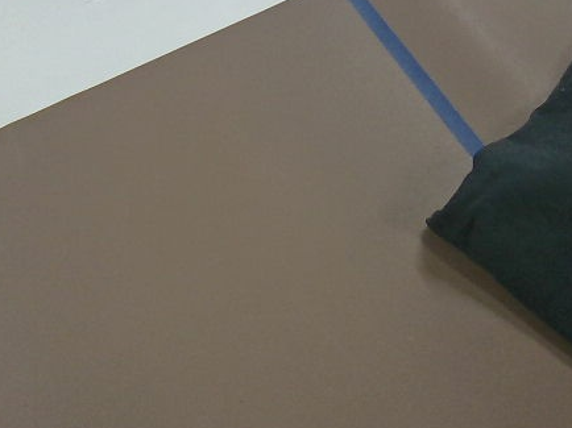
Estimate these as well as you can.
Of the point at 465,71 and the point at 70,393, the camera is closer to the point at 70,393.
Between the point at 419,17 and the point at 29,325, the one closer to the camera is the point at 29,325.
The z-distance from the camera to the point at 335,1 is 393 mm.
The distance between the lens and the point at 34,240 is 342 mm.
The distance between the camera and the point at 435,21 comes out to 378 mm.
